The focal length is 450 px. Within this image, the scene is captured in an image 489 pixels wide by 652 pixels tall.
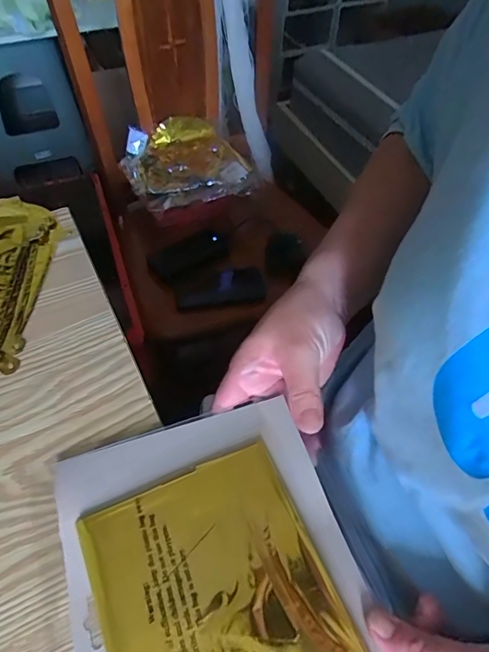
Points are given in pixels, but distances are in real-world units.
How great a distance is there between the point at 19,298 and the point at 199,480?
0.767 ft

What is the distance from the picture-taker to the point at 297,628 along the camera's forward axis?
24.0 cm

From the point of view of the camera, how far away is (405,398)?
0.232m

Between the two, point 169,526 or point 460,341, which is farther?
point 169,526

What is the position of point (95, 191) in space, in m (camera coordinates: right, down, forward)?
(-0.310, -0.279, 0.931)

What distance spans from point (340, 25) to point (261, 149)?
1.579 m

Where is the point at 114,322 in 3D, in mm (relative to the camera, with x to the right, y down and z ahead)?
(-109, -3, 374)

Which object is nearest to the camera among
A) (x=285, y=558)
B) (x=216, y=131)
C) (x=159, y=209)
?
(x=285, y=558)

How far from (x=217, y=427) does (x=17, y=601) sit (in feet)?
0.513

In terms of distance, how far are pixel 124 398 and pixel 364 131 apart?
79.90 inches

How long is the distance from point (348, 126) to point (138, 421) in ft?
6.545

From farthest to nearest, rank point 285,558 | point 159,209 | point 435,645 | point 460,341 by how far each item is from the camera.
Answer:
point 159,209 → point 285,558 → point 435,645 → point 460,341

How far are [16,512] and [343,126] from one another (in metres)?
2.056

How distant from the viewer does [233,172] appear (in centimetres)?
94.7

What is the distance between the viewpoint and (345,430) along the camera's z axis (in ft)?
1.076

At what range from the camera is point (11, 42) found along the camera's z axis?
1531 mm

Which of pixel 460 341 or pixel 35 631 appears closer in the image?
pixel 460 341

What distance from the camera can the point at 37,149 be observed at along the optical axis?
1.953 metres

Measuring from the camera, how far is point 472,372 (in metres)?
0.192

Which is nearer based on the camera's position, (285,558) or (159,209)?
(285,558)

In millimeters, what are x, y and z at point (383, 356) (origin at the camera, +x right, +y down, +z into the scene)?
(75, 17, 249)

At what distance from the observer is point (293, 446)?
0.307m

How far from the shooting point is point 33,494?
0.287 m
